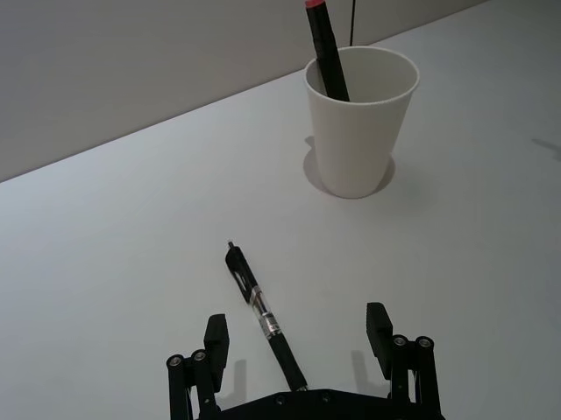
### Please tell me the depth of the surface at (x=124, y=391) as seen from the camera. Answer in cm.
about 22.8 cm

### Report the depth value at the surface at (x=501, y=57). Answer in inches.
about 19.5 in

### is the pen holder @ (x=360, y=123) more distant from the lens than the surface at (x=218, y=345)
yes

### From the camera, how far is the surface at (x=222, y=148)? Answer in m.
about 0.390 m

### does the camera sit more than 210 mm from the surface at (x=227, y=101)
yes

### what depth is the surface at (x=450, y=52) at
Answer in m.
about 0.509 m

